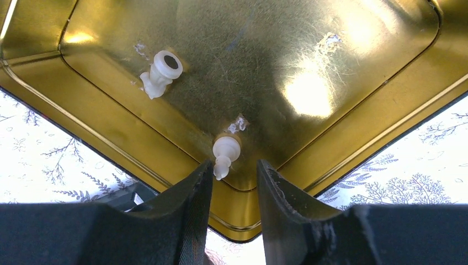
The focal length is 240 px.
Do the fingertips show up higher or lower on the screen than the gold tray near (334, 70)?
lower
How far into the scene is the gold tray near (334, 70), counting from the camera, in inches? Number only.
5.7
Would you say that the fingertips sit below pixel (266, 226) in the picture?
no
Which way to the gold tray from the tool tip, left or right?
right
